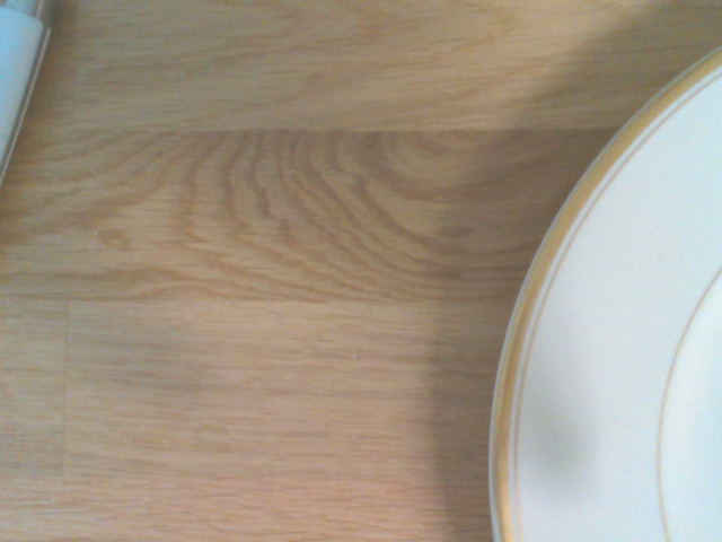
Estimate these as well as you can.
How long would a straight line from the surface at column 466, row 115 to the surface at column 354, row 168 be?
4 centimetres
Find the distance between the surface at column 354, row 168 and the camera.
About 20 centimetres from the camera.
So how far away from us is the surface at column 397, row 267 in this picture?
Maybe 20 centimetres.
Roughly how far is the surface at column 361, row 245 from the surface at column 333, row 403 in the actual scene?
Straight line: 5 centimetres.
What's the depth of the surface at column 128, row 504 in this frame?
Looks like 20 centimetres.
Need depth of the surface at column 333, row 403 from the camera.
Maybe 20 centimetres.
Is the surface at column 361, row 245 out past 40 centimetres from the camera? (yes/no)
no
